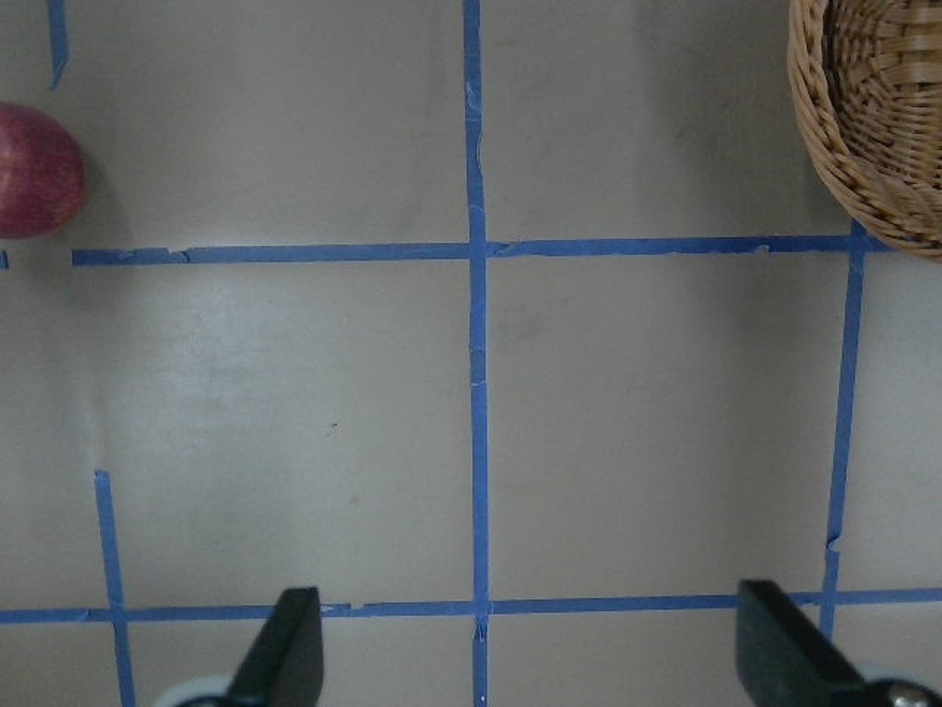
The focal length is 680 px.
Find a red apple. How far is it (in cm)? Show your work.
Position in the image: (40, 158)
Edges: (41, 114), (41, 233)
Apparent span = 233 − 114 = 119 px
True span ≈ 6.6 cm
Distance = focal length × true span / apparent span = 680 × 6.6 / 119 = 37.7 cm
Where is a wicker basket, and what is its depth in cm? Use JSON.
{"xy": [864, 58], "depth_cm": 39.5}
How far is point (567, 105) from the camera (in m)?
0.41
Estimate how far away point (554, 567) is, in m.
0.46
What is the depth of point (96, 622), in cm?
46.1
